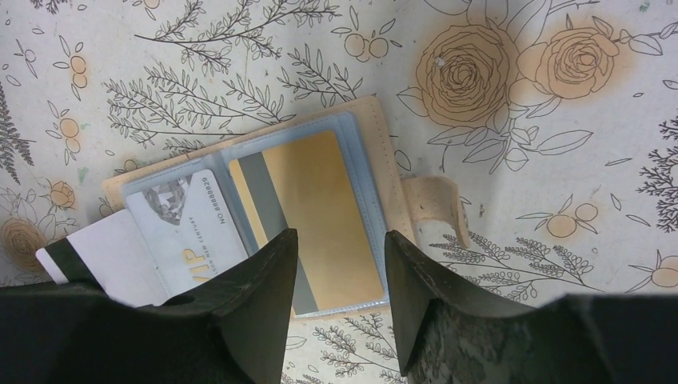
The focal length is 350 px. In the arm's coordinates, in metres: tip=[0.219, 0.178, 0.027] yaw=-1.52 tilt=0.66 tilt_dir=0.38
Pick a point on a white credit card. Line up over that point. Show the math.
White credit card: at (180, 211)
Where the gripper would land: (348, 226)
Offset right in the picture ≈ -0.087 m
Offset up in the picture ≈ 0.004 m
Picture right, in the arm's axes = (cos(yaw), sin(yaw)) = (cos(-1.52), sin(-1.52)) = (0.051, -0.999)
Picture up, in the arm's axes = (-sin(yaw), cos(yaw)) = (0.999, 0.051)
Move = offset right × picture right + offset up × picture up = -0.087 × (0.051, -0.999) + 0.004 × (0.999, 0.051) = (0.000, 0.087) m
Goal = tip + move = (0.219, 0.178) + (0.000, 0.087) = (0.219, 0.265) m
Distance to move = √(0.000² + 0.087²) = 0.087 m
Lined up before the move (within 0.02 m)? 0.087 ≥ 0.02, so no
